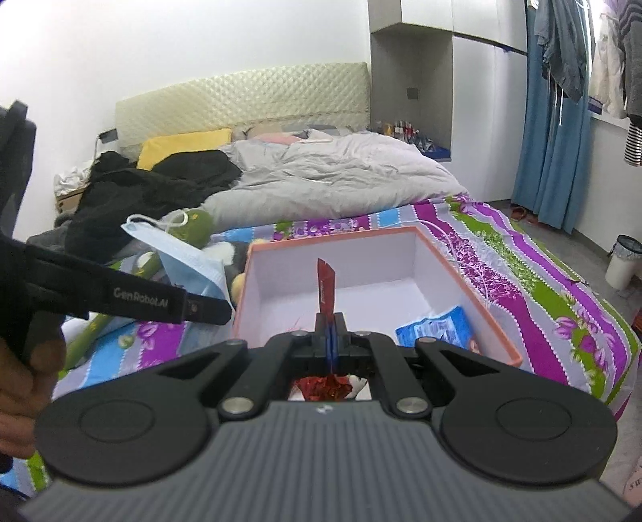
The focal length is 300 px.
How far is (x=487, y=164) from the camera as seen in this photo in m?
1.898

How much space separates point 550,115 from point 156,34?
288.7cm

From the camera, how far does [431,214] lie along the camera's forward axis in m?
0.812

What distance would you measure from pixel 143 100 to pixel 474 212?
2.079 meters

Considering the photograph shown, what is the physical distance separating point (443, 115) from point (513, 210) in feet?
3.273

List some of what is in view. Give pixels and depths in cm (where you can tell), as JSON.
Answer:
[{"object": "grey duvet", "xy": [333, 177], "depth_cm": 97.8}, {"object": "red foil packet", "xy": [326, 287]}, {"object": "white bin", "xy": [622, 261]}]

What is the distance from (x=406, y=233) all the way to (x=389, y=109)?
5.852ft

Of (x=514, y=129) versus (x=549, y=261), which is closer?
(x=549, y=261)

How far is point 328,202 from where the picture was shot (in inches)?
31.34

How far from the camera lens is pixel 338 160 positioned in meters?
1.138

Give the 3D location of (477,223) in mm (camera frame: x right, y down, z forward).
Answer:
(423, -68, 755)

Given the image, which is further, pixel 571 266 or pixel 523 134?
pixel 523 134

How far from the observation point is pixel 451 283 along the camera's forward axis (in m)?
0.413

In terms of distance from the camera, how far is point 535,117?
1.679 meters

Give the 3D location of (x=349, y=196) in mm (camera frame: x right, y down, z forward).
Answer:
(65, -146, 829)

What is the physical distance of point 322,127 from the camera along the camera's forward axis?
1.809 m

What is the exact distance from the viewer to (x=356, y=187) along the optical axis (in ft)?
2.936
